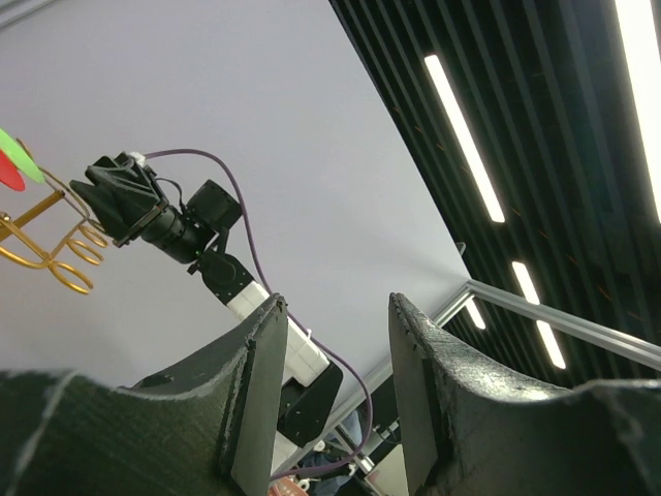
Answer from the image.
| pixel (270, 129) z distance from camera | 83.1 centimetres. |
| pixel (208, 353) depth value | 8.8 centimetres. |
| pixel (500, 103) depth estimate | 219.7 centimetres. |
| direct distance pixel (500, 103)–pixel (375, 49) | 104.8 centimetres. |
